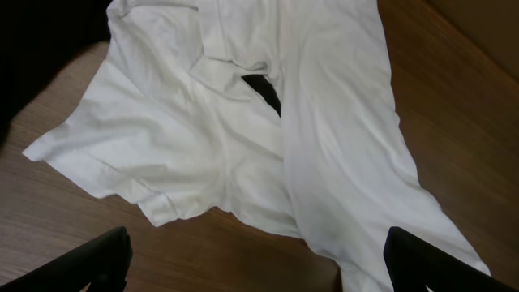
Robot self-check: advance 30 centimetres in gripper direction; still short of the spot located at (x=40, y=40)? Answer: no
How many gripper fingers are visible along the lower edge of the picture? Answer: Two gripper fingers
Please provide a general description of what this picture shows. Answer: The picture shows a rumpled white cloth lying on a brown wood-grained surface, with dark gripper fingers visible at the lower edge and a dark area in the upper left corner.
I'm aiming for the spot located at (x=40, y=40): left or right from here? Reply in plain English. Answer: Left!
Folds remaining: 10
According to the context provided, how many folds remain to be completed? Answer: There are 10 folds remaining.
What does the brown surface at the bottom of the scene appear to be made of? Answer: Wood or wood-look material
